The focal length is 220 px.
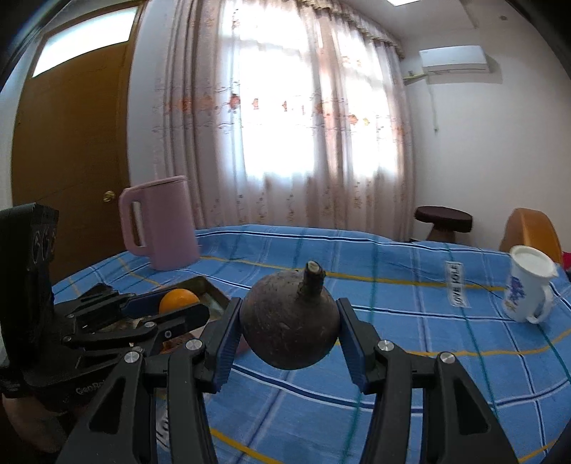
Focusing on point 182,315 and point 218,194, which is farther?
point 218,194

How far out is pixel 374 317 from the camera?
276 millimetres

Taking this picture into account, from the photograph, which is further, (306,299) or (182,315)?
(182,315)

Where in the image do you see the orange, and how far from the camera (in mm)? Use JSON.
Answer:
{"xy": [178, 299], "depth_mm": 152}

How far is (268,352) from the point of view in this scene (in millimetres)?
87

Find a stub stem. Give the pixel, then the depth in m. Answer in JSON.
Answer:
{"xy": [312, 282], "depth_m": 0.083}

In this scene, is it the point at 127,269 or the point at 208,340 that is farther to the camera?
the point at 127,269

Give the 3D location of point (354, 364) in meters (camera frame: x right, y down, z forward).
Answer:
(0.026, 0.047, 0.074)

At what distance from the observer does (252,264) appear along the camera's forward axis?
1.505ft

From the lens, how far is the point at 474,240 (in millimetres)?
1663

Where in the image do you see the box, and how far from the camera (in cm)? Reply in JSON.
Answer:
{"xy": [211, 291], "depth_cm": 32.9}

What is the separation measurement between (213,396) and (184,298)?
4.37 inches

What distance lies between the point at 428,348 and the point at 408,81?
282.6 cm

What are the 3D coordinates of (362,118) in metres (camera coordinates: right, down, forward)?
(0.622, -1.067, 1.532)

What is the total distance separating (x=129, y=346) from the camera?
0.091 m

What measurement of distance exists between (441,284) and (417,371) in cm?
32.5

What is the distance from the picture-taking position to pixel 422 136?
74.14 inches

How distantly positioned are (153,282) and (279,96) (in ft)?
4.095

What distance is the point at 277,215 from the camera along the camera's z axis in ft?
4.431

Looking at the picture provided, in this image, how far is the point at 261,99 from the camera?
106.8cm
